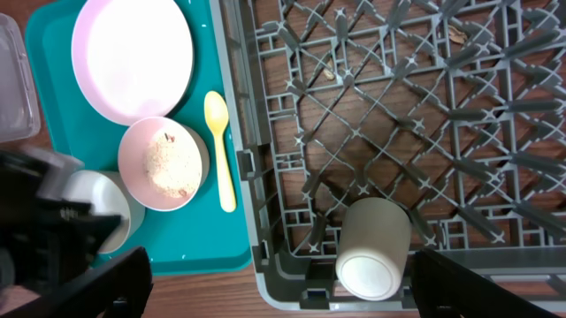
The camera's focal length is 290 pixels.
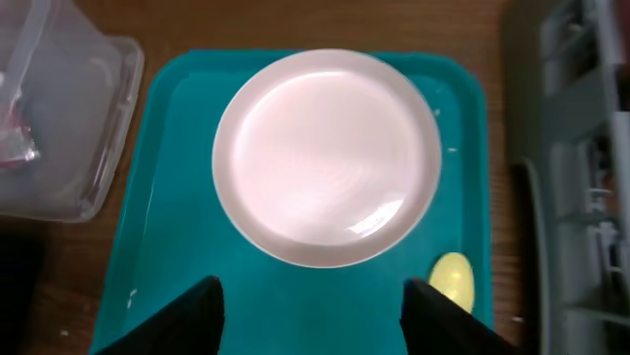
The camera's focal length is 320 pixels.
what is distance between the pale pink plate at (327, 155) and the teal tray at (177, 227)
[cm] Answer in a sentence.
It's about 14.6 cm.
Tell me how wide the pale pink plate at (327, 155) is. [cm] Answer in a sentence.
I'd say 18.9 cm.
